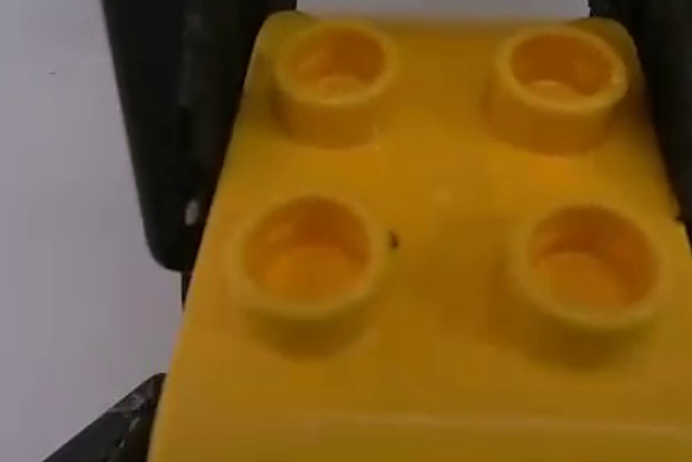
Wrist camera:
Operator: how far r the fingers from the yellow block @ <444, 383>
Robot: About 2.2 in
